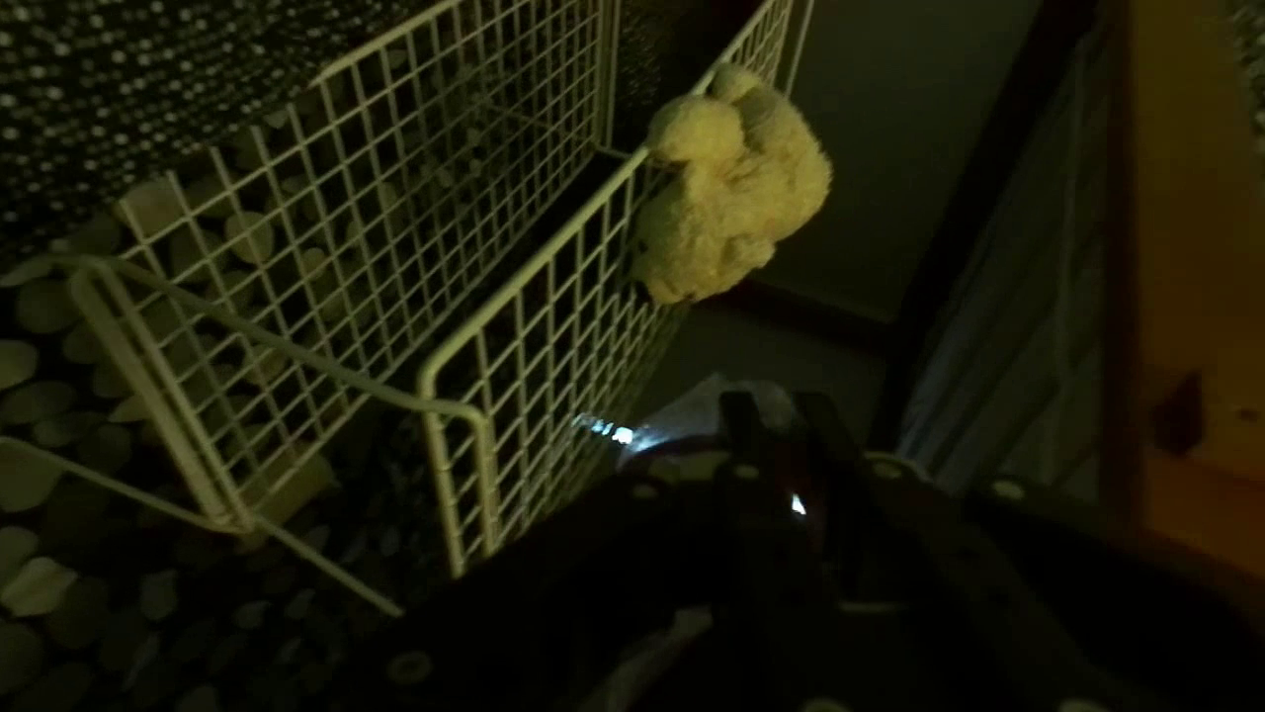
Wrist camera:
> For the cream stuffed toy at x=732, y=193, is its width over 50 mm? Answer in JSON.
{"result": true}
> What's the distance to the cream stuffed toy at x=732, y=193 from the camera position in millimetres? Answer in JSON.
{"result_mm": 409}
